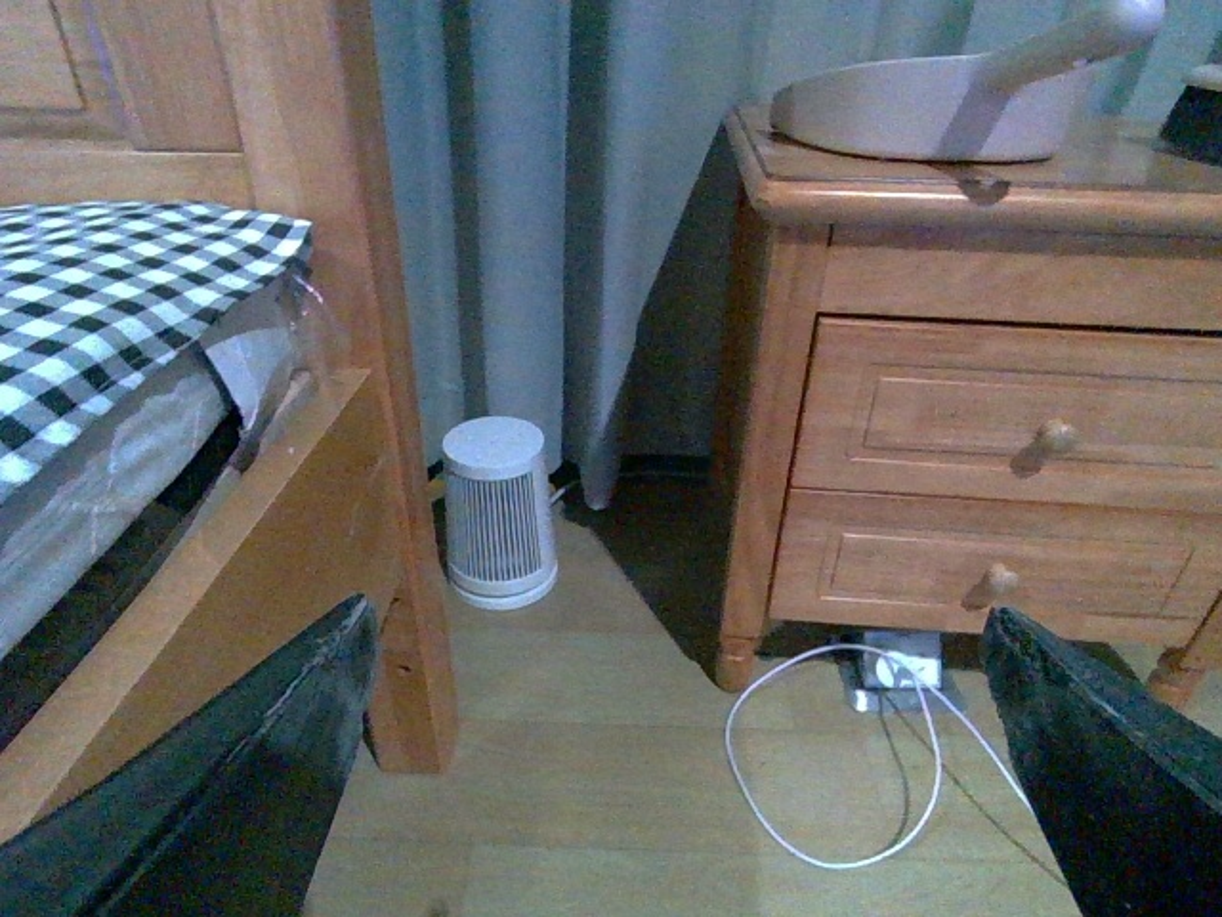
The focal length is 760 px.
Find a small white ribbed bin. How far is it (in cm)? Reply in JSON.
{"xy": [497, 512], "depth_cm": 86.5}
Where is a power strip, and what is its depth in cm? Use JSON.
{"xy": [900, 673], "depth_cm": 79.3}
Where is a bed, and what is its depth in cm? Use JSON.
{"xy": [134, 384], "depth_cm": 28.7}
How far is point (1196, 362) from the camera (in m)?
0.545
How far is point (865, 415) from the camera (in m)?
0.594
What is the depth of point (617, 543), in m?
1.035
